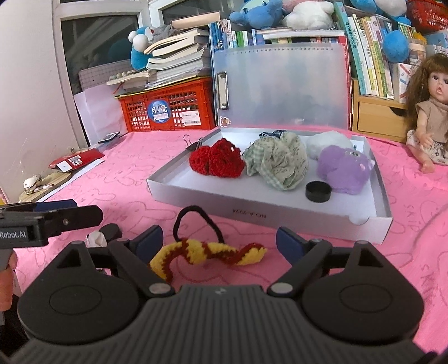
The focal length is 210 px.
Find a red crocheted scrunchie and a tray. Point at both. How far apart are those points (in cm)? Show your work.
Red crocheted scrunchie: at (220, 160), depth ≈ 29.2 cm
Tray: at (273, 211), depth ≈ 19.6 cm
Offset across the image ≈ 7.7 cm
Depth offset = 29.2 − 19.6 = 9.6 cm
Straight-line distance = √(offset across the image² + depth offset²) = √(7.7² + 9.6²) = 12.3 cm
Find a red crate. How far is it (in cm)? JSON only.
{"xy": [189, 99], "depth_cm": 54.7}
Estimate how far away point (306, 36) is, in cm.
37.7
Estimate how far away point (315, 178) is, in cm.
26.8
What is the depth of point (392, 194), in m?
0.214
